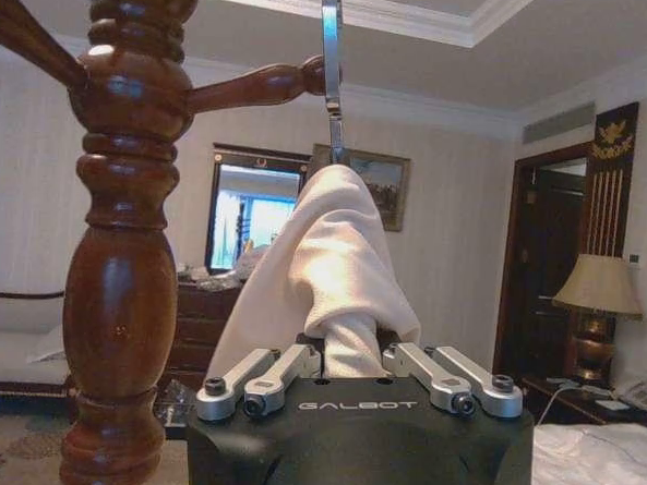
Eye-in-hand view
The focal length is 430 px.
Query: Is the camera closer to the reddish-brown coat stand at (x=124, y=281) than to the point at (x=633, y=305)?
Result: Yes.
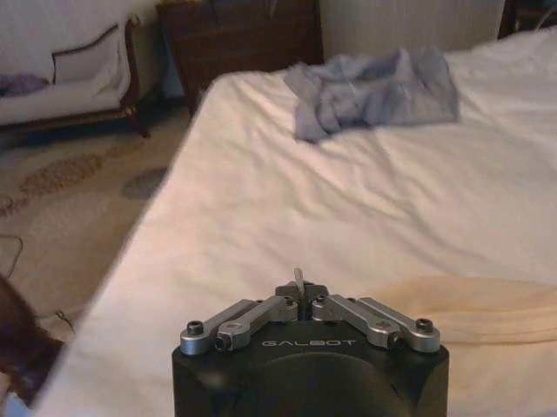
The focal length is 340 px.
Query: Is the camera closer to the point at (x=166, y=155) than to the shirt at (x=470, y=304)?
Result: No.
